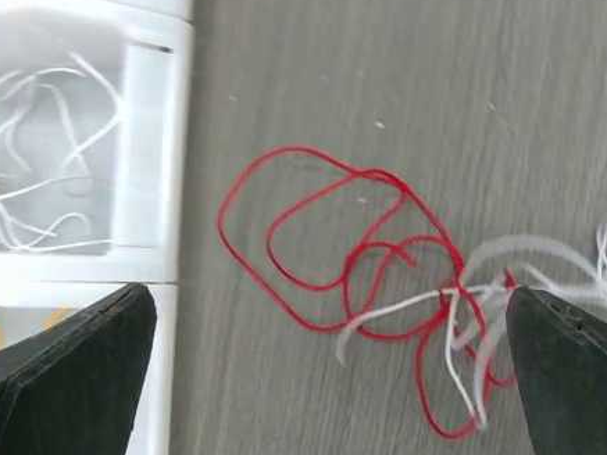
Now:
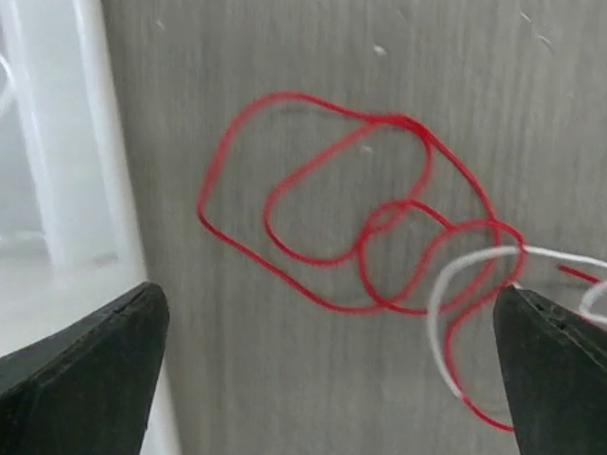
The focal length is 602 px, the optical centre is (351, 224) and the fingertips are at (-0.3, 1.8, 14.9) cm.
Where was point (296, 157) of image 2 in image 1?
[305, 198]
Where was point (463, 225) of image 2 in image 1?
[431, 267]
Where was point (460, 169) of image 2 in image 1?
[433, 221]
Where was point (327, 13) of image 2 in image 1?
[345, 96]
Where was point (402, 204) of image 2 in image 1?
[384, 247]
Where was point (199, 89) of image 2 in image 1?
[249, 145]
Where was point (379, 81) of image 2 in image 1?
[377, 148]
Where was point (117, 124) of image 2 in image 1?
[180, 154]
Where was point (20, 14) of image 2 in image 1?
[134, 72]
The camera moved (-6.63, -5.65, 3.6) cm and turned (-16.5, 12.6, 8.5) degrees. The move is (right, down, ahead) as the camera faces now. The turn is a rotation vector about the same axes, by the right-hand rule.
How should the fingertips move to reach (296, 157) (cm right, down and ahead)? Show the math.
Match in image 1: (305, 198)
Lens distortion: small
Corrected for the turn = (305, 198) rotated by (16.5, -12.6, -8.5) degrees = (143, 30)
Shift in x = 143 - 296 = -153 px
Pixels from centre = 143 - 351 = -208 px
Depth = (focal length · move right - pixels from centre · move ahead) / shift = (602 · (-6.63) - (-208) · 3.6) / (-153) = (-3991.26 - (-748.8)) / (-153) = -3242.46 / (-153) = 21.2 cm
Right of the camera = (x - centre x) · depth / focal length = (296 - 351) · 21.2 / 602 = -1.9 cm
Down from the camera = (y - centre y) · depth / focal length = (157 - 224) · 21.2 / 602 = -2.4 cm
From the fingertips = (right, down, depth) - fingertips = (-1.9, -2.4, 21.2) - (-0.3, 1.8, 14.9) = (-1.6, -4.2, 6.3) cm
Between the fingers? no
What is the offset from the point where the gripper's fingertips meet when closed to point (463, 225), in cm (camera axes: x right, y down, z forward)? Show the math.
Match in image 1: (431, 267)
Lens distortion: small
Corrected for the turn = (431, 267) rotated by (16.5, -12.6, -8.5) degrees = (290, 89)
Shift in x = 290 - 463 = -173 px
Pixels from centre = 290 - 351 = -61 px
Depth = (focal length · move right - pixels from centre · move ahead) / shift = (602 · (-6.63) - (-61) · 3.6) / (-173) = (-3991.26 - (-219.6)) / (-173) = -3771.66 / (-173) = 21.8 cm
Right of the camera = (x - centre x) · depth / focal length = (463 - 351) · 21.8 / 602 = 4.1 cm
Down from the camera = (y - centre y) · depth / focal length = (225 - 224) · 21.8 / 602 = 0.0 cm
From the fingertips = (right, down, depth) - fingertips = (4.1, 0.0, 21.8) - (-0.3, 1.8, 14.9) = (4.4, -1.8, 6.9) cm
Between the fingers? no
